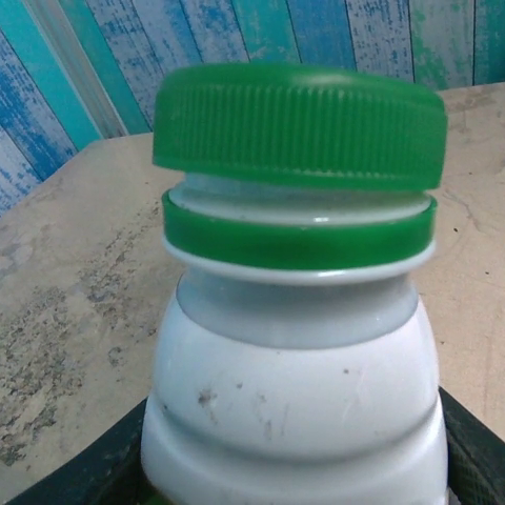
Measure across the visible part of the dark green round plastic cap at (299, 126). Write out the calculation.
Real size ≈ 1.2 cm
Edge pixels: (295, 185), (305, 66)
Size in the image = sqrt((305 - 295)^2 + (185 - 66)^2) = 119 px
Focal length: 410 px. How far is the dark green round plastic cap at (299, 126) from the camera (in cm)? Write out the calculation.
Distance from the camera = focal length * real size / size in the image = 410 * 1.2 / 119 = 4.1 cm
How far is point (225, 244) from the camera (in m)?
0.046
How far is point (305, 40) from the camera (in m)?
0.599
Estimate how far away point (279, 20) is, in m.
0.589
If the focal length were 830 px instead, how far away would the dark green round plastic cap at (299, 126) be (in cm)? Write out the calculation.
Distance from the camera = focal length * real size / size in the image = 830 * 1.2 / 119 = 8.4 cm
